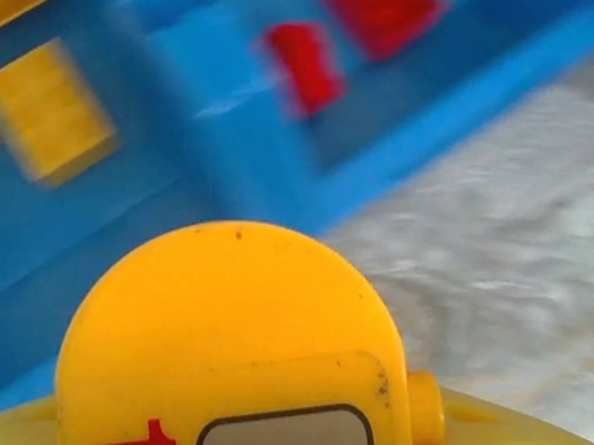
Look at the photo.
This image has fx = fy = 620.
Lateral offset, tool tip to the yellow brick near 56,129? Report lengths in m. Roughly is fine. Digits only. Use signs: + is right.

-0.08

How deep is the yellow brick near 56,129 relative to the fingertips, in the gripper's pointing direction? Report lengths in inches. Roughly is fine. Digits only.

6

